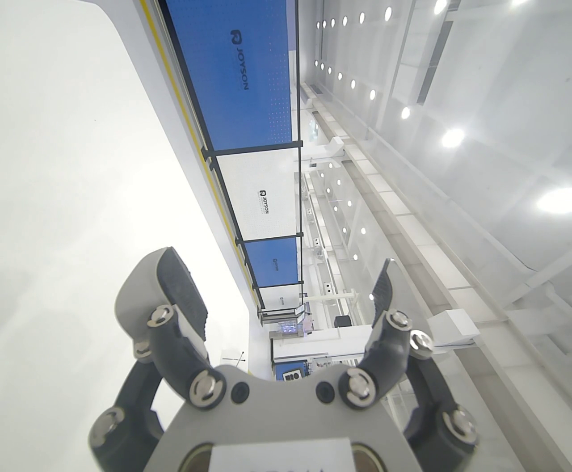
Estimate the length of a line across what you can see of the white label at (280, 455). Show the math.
Physical size ≈ 3.4 cm
Opposite edges: (211, 455), (352, 455)
Size in the image = 352 − 211 = 141 px
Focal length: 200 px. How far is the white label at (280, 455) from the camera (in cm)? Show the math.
Distance from the camera = focal length × physical size / size in the image = 200 × 3.4 / 141 = 4.8 cm
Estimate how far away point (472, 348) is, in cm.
256.0
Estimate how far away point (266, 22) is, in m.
1.231
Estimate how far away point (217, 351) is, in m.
0.574
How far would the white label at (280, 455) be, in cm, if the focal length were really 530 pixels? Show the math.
Distance from the camera = focal length × physical size / size in the image = 530 × 3.4 / 141 = 12.8 cm
